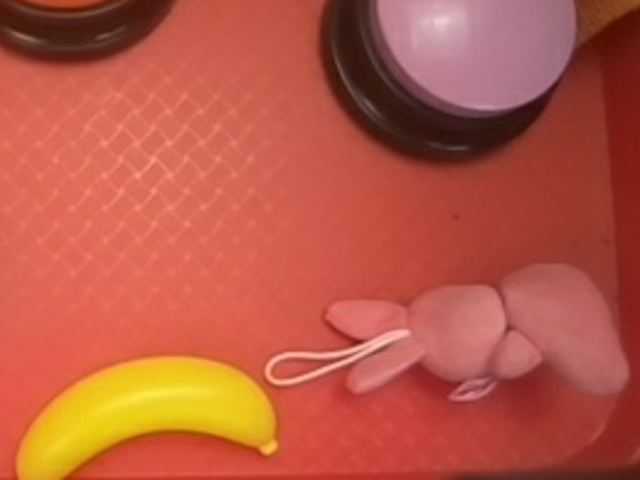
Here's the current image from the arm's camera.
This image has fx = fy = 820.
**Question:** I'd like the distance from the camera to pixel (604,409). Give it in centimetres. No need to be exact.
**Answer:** 33 cm

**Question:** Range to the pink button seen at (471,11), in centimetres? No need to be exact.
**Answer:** 29 cm

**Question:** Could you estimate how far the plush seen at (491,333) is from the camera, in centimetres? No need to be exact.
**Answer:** 28 cm

